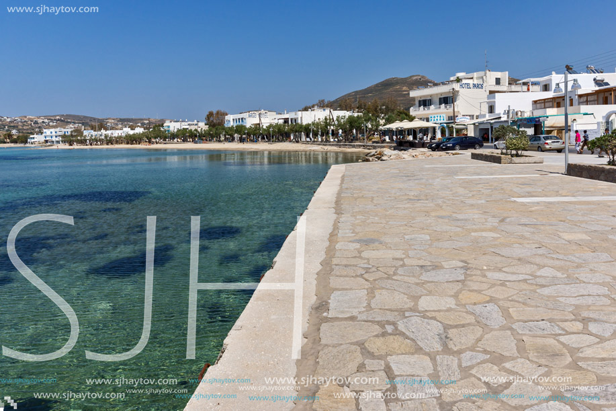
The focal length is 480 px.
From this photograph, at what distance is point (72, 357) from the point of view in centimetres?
522

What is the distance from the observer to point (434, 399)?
9.22ft

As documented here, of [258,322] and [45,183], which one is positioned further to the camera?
[45,183]

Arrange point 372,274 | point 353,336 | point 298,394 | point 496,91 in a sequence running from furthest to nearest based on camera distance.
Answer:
point 496,91
point 372,274
point 353,336
point 298,394

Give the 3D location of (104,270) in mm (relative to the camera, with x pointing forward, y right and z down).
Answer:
(8594, -3654, 1170)

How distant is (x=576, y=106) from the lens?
41.2m

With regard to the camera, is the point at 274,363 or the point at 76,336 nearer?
the point at 274,363

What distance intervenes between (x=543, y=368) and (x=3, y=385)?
4.92 m

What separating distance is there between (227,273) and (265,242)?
7.64ft

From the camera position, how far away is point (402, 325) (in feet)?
12.4

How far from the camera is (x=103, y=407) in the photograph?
425 cm

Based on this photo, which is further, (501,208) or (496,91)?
(496,91)

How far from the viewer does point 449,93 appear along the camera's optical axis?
202ft

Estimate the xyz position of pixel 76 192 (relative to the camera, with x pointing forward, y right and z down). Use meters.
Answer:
(25.25, -12.19, -0.67)

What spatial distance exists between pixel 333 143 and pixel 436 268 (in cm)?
7438

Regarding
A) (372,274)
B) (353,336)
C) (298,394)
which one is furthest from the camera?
(372,274)

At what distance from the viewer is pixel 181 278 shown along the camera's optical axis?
7.96m

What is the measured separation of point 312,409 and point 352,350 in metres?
0.70

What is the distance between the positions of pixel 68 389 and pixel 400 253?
12.7 feet

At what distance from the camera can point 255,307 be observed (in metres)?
4.43

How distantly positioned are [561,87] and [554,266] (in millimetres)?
56050

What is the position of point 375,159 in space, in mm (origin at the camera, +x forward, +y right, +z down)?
(37281, 5284, -3610)

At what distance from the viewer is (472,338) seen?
11.5 feet
